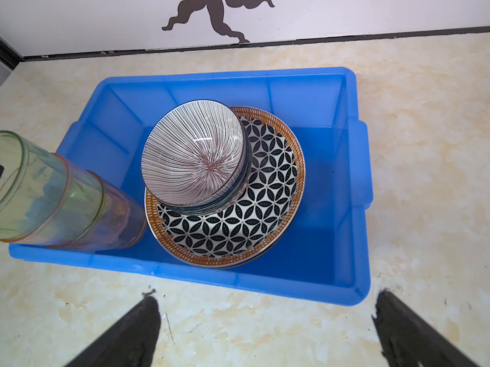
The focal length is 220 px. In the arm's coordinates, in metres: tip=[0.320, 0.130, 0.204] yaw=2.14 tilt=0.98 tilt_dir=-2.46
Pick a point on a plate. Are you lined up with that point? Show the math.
Plate: pixel (221, 239)
Spot straight below the gripper: (291, 308)
Offset right in the picture ≈ -0.076 m
Offset up in the picture ≈ 0.068 m
Picture right, in the arm's axes = (cos(yaw), sin(yaw)) = (cos(2.14), sin(2.14)) = (-0.539, 0.842)
Picture up, in the arm's axes = (-sin(yaw), cos(yaw)) = (-0.842, -0.539)
Move = offset right × picture right + offset up × picture up = -0.076 × (-0.539, 0.842) + 0.068 × (-0.842, -0.539) = (-0.016, -0.101) m
Goal = tip + move = (0.320, 0.130) + (-0.016, -0.101) = (0.304, 0.029) m
Length of the move = √((-0.016)² + (-0.101)²) = 0.102 m
Lined up (within 0.02 m)? 0.102 ≥ 0.02, so no
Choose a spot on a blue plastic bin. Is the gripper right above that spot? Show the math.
Blue plastic bin: pixel (314, 267)
Spot straight below the gripper: (291, 308)
Offset right in the picture ≈ 0.031 m
Offset up in the picture ≈ 0.041 m
Picture right, in the arm's axes = (cos(yaw), sin(yaw)) = (cos(2.14), sin(2.14)) = (-0.539, 0.842)
Picture up, in the arm's axes = (-sin(yaw), cos(yaw)) = (-0.842, -0.539)
Move = offset right × picture right + offset up × picture up = 0.031 × (-0.539, 0.842) + 0.041 × (-0.842, -0.539) = (-0.051, 0.004) m
Goal = tip + move = (0.320, 0.130) + (-0.051, 0.004) = (0.269, 0.134) m
Length of the move = √((-0.051)² + 0.004²) = 0.051 m
Lined up (within 0.02 m)? 0.051 ≥ 0.02, so no
